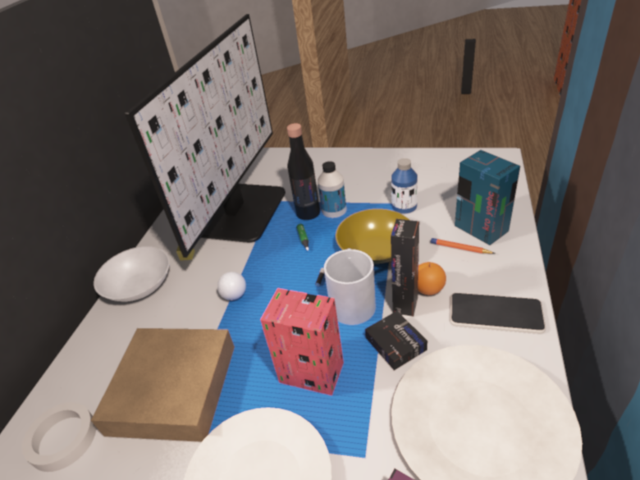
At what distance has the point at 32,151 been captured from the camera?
2.924 feet

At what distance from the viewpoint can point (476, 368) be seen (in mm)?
785

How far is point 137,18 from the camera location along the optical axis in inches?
46.35

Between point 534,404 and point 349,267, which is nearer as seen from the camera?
point 534,404

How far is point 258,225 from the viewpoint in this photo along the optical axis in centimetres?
114.1

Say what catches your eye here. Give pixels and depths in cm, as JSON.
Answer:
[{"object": "box", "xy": [486, 196], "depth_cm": 95.2}, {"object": "marker", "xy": [460, 246], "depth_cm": 100.6}, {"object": "bottle", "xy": [404, 187], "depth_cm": 107.7}, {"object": "mug", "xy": [354, 294], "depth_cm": 84.1}]

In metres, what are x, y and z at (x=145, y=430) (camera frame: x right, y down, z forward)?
(-0.270, 0.295, 0.747)

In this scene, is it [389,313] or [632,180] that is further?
[389,313]

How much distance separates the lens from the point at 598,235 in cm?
86.6

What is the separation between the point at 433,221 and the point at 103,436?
774 mm

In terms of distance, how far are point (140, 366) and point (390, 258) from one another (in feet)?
1.630

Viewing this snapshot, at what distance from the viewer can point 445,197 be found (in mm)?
1157

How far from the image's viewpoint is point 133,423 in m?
0.737

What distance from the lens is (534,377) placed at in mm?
751

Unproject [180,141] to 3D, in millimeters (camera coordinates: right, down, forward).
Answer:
(-264, -187, 912)

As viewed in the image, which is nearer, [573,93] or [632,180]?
[632,180]

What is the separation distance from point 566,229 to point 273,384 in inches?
28.91

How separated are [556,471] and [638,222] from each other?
0.371m
